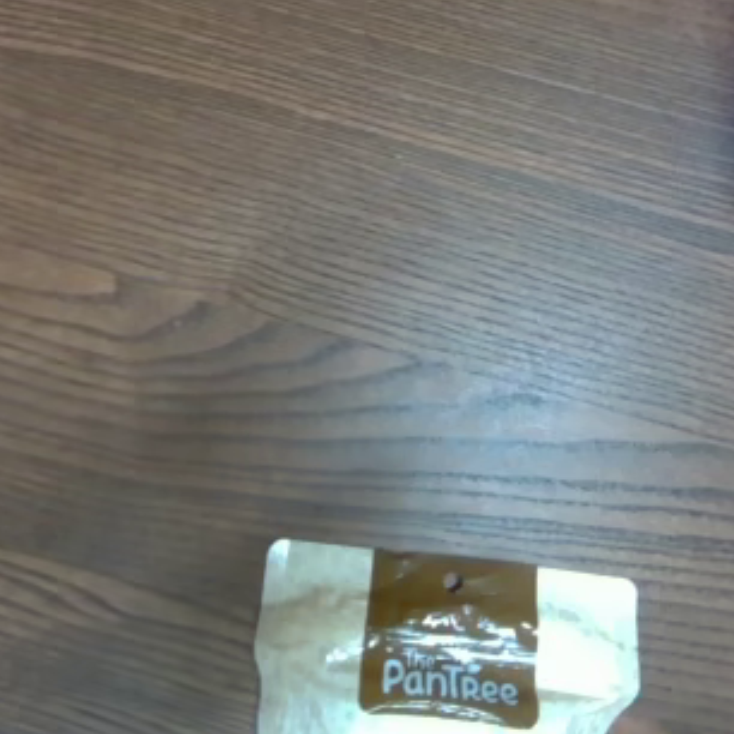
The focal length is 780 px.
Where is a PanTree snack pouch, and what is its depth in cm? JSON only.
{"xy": [447, 663], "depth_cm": 31.0}
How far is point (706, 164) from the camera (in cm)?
34.2
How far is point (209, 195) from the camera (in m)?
0.336
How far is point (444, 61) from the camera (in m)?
0.341
